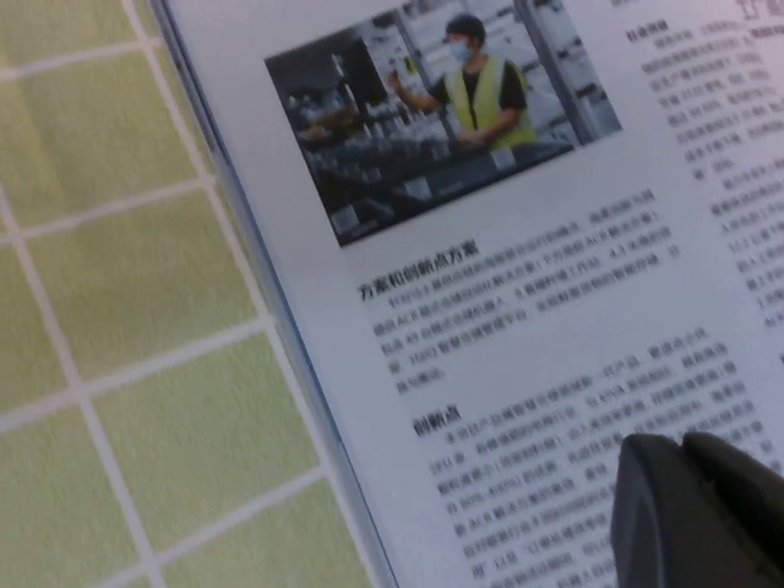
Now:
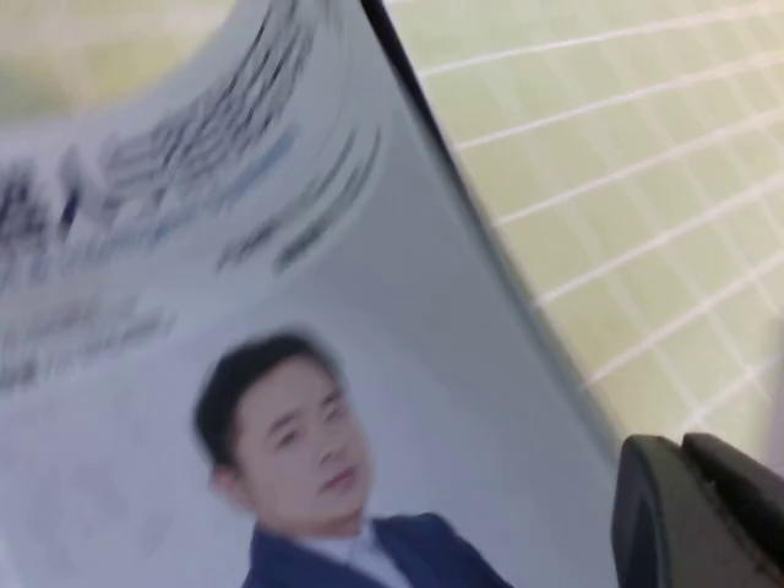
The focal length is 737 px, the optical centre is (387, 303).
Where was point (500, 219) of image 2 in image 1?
out of view
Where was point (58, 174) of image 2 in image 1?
out of view
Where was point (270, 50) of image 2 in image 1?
out of view
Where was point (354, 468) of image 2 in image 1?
out of view
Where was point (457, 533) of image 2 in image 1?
out of view
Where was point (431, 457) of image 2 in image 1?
out of view
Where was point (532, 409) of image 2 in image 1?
out of view
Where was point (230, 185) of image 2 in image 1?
out of view
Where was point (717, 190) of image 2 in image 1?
out of view
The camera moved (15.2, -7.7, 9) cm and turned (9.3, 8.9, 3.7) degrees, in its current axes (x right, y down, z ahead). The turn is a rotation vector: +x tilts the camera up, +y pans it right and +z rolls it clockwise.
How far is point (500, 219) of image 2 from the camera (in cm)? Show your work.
Match in image 1: out of view, so can't triangulate
Depth by eye ≈ 38.0 cm
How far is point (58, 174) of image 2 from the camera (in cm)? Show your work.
Match in image 1: out of view, so can't triangulate
Depth by eye ≈ 27.7 cm
